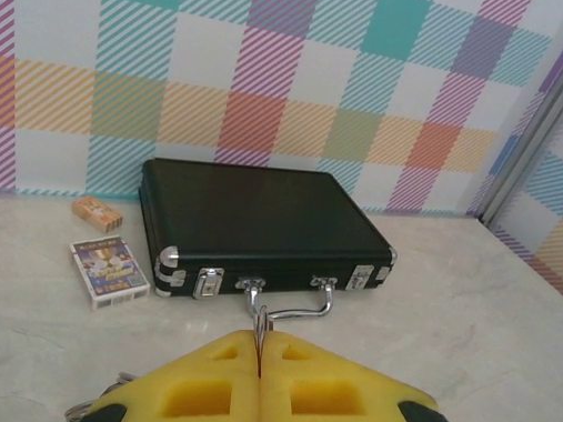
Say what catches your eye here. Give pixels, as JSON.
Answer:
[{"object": "keyring", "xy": [259, 317]}]

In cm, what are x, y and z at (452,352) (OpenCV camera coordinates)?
(20.3, 16.9, 53.7)

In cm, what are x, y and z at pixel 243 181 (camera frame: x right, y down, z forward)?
(-5.2, -4.0, 59.6)

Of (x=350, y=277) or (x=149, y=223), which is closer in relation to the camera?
(x=149, y=223)

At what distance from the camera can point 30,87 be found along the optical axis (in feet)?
1.621

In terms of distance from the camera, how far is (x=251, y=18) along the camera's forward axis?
543 mm

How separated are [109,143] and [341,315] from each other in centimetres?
37.3

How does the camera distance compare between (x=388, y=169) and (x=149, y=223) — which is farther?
(x=388, y=169)

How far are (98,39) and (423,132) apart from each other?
1.763 ft

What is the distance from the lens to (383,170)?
30.59 inches

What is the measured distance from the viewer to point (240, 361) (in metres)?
0.077

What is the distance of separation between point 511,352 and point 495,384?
0.247 ft

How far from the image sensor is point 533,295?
70.3cm

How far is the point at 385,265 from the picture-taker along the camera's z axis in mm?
556

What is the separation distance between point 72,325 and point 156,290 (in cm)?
9.0

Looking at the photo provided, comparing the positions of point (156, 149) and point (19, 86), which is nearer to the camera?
point (19, 86)

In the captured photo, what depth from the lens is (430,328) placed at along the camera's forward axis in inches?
22.15

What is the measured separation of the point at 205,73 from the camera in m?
0.563
